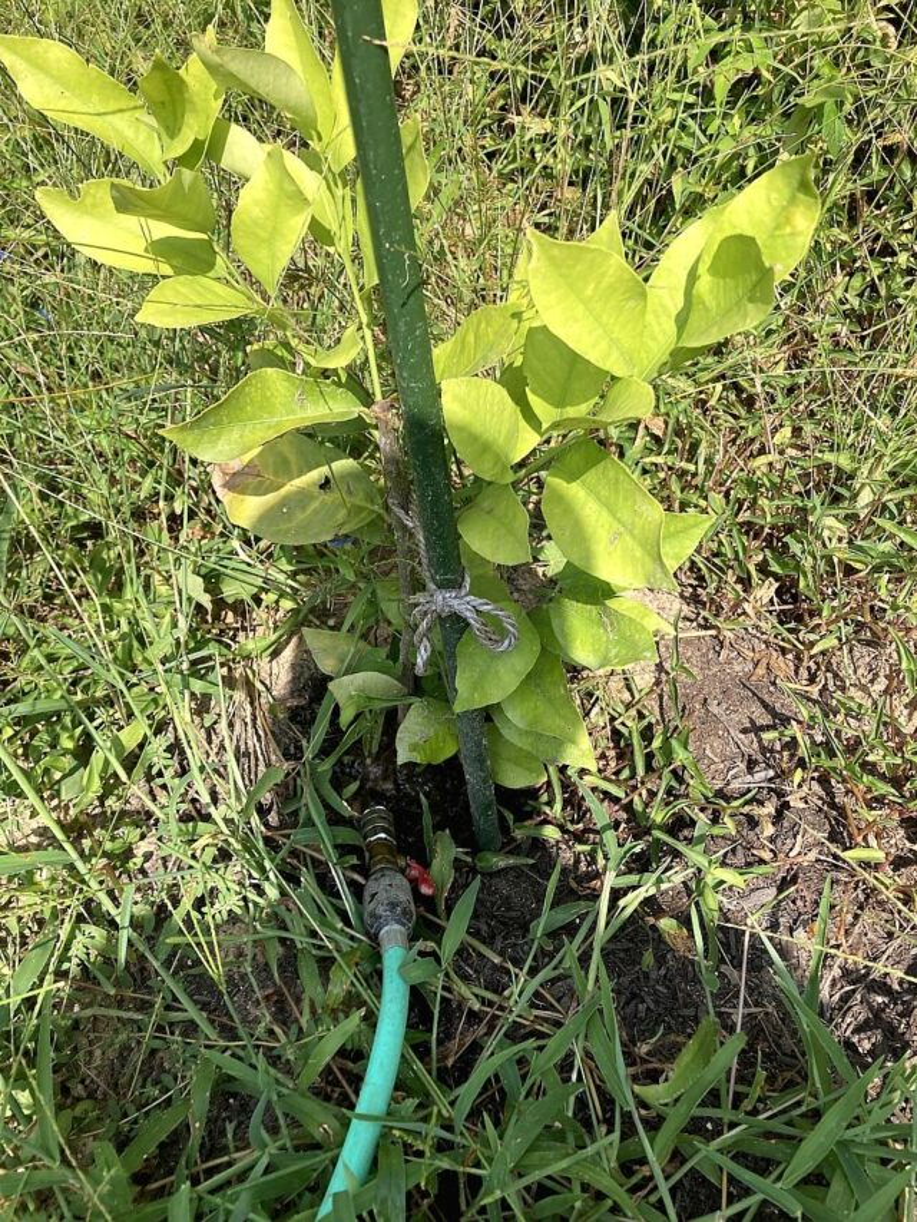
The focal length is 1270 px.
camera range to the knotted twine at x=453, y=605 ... 76 centimeters
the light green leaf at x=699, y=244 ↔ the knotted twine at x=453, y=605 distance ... 25 centimeters
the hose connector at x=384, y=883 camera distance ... 87 centimeters
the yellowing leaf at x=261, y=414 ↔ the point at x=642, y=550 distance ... 22 centimeters
